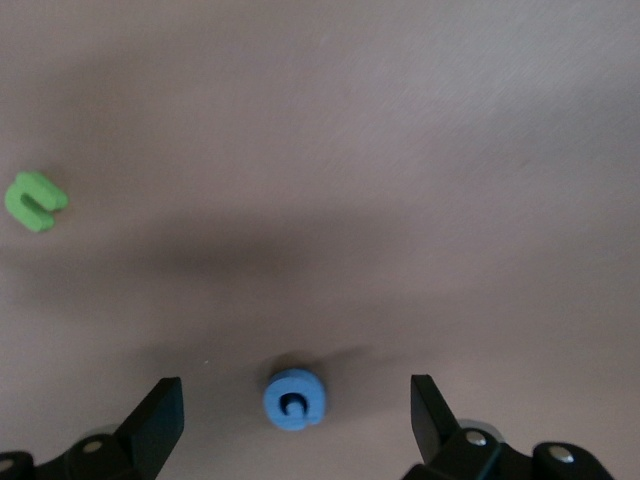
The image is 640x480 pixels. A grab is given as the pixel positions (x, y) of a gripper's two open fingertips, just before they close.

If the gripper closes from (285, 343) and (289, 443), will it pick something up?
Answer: Yes

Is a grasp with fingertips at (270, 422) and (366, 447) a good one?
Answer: No

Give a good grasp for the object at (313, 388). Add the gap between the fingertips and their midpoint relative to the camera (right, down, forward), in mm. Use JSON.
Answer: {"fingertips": [[248, 381], [345, 409]], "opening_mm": 54, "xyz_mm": [-14, 82, 205]}

